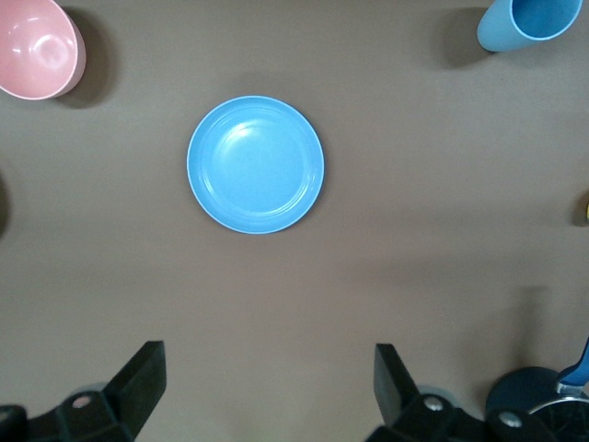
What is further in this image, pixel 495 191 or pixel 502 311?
pixel 502 311

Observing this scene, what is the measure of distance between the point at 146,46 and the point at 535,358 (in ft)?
2.579

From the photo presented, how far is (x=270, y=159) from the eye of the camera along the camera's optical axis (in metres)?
0.528

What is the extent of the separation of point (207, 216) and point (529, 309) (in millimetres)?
540

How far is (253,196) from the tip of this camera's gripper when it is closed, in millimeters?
392

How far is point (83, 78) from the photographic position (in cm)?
51.6

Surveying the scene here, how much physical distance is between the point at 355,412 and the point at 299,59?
585mm

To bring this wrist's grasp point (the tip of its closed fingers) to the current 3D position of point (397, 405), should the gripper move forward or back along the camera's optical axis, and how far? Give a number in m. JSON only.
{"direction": "back", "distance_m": 0.048}

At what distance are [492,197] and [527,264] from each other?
0.415 ft

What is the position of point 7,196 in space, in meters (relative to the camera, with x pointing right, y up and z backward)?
(-0.456, 0.041, -0.556)

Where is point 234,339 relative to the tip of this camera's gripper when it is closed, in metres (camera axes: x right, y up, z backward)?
(-0.094, -0.137, -0.433)

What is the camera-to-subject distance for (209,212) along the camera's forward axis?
1.745ft

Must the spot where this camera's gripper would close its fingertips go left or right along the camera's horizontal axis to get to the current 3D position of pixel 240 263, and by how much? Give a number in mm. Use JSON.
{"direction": "left", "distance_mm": 79}

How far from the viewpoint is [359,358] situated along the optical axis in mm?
599

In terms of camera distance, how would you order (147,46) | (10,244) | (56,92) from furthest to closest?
(10,244) > (147,46) > (56,92)

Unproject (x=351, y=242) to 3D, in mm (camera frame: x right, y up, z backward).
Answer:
(85, -32, -558)

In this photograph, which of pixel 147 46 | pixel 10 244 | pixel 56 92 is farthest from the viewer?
pixel 10 244

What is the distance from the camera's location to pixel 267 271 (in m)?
0.571

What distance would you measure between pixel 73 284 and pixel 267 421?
40.8cm

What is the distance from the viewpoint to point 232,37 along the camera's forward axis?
500 mm

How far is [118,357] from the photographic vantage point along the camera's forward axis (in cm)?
61.0

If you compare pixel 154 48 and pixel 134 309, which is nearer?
pixel 154 48

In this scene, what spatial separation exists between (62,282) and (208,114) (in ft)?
1.224

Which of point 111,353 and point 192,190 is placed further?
point 111,353

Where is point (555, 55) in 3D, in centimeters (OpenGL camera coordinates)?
(36.3, 23.4, -49.5)

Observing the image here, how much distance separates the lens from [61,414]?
10.0cm

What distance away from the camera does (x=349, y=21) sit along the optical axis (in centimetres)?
49.2
